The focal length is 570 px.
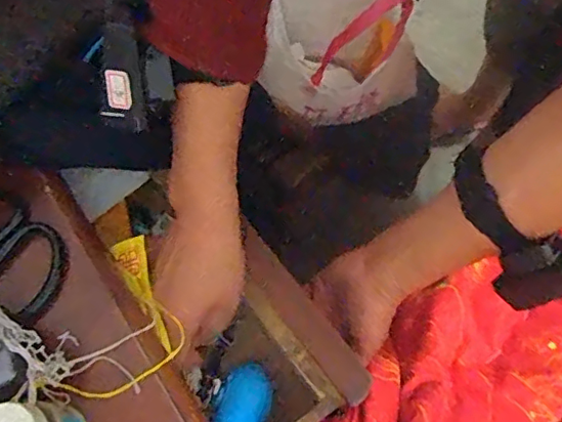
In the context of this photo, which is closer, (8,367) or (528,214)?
(8,367)

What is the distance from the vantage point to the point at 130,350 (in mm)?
390

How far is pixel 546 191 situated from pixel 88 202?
36.1 cm

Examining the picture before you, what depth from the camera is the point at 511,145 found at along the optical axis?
15.01 inches

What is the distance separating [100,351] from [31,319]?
54 millimetres

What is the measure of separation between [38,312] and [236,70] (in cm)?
21.5

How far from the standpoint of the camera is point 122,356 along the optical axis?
38.7 cm

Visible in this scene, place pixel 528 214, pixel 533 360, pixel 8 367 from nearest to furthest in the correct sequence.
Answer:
pixel 8 367 → pixel 528 214 → pixel 533 360

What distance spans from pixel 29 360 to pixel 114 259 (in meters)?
0.107

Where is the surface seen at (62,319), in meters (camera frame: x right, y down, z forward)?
(-0.152, 0.075, 0.391)

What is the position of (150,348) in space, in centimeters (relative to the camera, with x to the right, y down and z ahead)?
(-9.1, 9.6, 39.6)

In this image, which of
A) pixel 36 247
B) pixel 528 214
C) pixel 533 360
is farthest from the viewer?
pixel 533 360

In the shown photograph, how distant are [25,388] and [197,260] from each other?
140 mm

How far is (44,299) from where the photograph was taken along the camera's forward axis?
0.397m

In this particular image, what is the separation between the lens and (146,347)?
0.395 m

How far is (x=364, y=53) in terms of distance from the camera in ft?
2.397

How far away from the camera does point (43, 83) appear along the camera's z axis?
406mm

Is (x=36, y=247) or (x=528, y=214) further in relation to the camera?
(x=36, y=247)

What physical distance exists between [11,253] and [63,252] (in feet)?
0.118

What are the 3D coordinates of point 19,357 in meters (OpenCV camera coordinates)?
(-0.155, 0.087, 0.333)

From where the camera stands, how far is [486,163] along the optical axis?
40.0 cm

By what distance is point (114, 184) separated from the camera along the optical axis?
0.507 m

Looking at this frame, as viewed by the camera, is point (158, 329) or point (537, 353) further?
point (537, 353)
